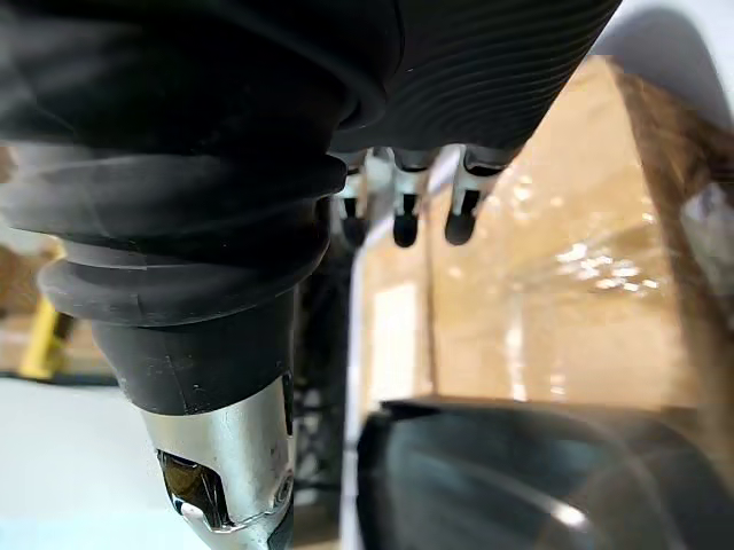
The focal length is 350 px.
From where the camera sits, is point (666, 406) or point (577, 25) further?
point (666, 406)

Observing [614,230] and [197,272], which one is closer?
[197,272]

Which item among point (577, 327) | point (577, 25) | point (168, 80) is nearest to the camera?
point (168, 80)

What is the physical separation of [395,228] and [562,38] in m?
0.108

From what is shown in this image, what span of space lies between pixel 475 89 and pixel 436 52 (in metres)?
0.015

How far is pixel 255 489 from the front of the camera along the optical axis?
0.302 feet

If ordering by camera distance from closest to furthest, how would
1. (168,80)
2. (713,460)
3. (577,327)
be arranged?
(168,80)
(713,460)
(577,327)

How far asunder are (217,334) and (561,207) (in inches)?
7.55

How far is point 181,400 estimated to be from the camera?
73 mm

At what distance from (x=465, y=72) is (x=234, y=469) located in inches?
4.09

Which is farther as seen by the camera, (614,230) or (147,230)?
(614,230)

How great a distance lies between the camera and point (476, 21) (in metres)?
0.059

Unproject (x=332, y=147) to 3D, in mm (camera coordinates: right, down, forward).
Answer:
(-7, -39, 94)

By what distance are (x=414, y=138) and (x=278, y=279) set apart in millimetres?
55

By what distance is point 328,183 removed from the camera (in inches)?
2.55

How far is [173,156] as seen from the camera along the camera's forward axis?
1.90 inches

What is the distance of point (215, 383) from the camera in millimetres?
73

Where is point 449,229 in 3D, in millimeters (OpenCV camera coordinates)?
(41, -27, 155)

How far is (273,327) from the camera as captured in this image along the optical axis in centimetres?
7.5

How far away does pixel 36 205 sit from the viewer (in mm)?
49

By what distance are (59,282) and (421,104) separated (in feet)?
0.258

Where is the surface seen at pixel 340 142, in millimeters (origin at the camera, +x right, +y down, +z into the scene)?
(-5, -38, 90)

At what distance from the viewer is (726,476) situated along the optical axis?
11.8 centimetres
